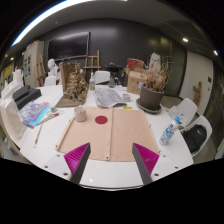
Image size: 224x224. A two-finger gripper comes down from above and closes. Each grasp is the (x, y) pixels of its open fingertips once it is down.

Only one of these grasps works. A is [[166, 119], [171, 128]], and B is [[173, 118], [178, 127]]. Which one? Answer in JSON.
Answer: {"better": "B", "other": "misses"}

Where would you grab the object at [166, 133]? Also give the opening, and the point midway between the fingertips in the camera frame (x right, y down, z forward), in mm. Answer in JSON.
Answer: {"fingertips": [[172, 118], [178, 127]], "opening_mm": 73, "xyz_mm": [346, 61, 384]}

